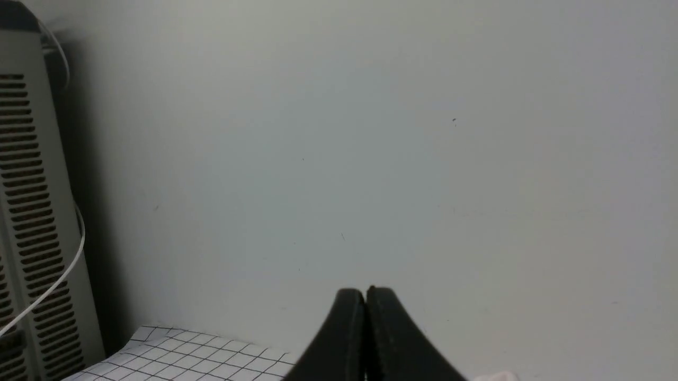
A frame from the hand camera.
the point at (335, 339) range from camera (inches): 3.6
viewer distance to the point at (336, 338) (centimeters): 9.2
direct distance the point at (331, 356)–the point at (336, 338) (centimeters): 0.8
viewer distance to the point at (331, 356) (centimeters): 8.4
